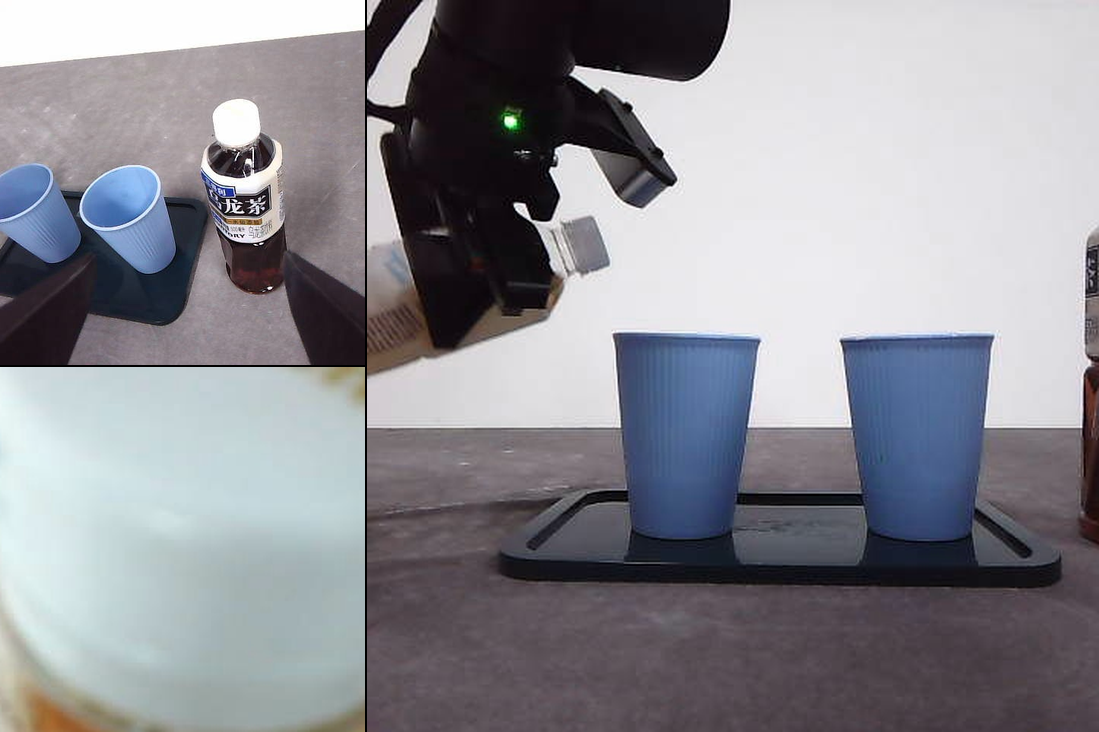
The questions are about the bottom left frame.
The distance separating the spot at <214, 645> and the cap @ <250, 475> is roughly three inches.
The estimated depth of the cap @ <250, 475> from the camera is nine inches.
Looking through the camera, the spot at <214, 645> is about ten inches away.
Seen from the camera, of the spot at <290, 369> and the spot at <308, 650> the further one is the spot at <308, 650>.
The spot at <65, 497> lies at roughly nine inches from the camera.
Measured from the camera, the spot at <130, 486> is nine inches away.
